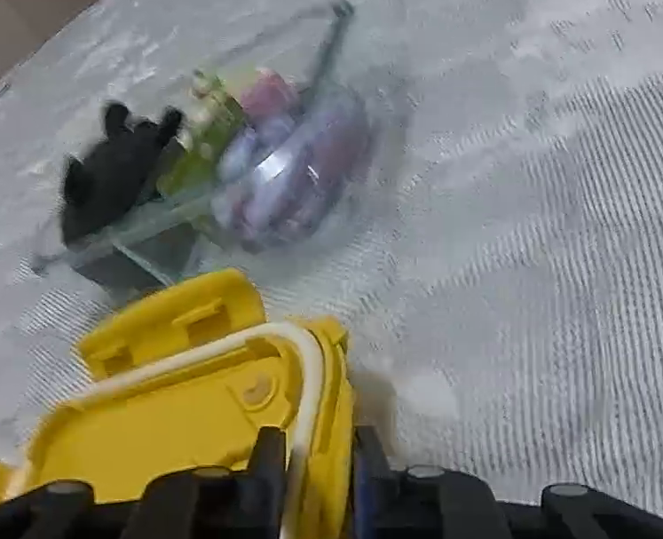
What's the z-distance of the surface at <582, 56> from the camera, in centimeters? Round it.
26 cm

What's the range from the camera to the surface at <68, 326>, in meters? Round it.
0.37 m

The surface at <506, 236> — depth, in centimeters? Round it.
22 cm

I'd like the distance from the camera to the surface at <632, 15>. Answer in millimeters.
264 mm

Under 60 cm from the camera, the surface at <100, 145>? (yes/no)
yes

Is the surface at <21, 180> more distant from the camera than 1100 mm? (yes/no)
no

